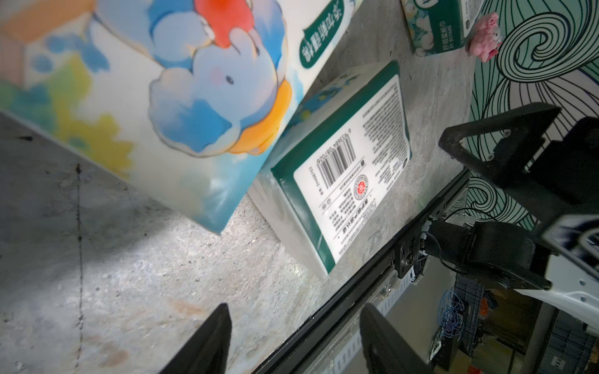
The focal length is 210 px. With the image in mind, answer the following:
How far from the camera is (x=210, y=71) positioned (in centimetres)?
7.8

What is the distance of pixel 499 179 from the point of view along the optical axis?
0.626 ft

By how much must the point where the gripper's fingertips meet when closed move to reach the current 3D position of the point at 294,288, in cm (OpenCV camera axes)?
(-0.1, 4.3, 11.9)

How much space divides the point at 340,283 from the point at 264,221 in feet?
0.49

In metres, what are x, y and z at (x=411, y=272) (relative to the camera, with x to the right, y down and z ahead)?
(0.223, 0.146, 0.401)

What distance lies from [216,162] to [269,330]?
0.587 ft

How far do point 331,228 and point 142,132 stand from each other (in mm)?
111

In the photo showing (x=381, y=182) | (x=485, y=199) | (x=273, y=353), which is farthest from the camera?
(x=485, y=199)

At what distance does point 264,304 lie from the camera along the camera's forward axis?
0.19m

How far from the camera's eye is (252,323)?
0.613 feet

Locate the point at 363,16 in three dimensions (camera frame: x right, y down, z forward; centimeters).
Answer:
(6.8, -16.4, 21.0)

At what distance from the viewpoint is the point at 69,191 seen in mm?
102

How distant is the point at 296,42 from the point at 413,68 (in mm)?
267

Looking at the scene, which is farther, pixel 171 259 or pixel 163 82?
pixel 171 259

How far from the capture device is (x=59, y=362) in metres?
0.11

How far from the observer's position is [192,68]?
0.246 ft

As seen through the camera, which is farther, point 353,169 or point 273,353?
point 273,353

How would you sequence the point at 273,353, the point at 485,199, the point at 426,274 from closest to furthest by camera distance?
the point at 273,353 → the point at 426,274 → the point at 485,199

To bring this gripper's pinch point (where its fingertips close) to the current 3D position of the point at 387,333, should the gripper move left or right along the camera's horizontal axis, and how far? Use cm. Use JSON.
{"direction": "right", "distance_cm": 3.2}

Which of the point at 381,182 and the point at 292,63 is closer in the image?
the point at 292,63

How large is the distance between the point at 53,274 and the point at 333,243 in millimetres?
151

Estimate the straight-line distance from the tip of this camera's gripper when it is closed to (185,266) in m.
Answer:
0.09

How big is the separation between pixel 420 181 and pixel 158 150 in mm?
396

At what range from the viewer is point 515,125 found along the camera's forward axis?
6.63 inches

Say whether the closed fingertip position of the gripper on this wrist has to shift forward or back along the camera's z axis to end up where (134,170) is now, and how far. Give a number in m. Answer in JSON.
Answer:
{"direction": "back", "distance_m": 0.024}

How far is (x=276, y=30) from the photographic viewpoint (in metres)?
0.09

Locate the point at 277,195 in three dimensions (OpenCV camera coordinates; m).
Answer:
(-0.010, 0.002, 0.122)
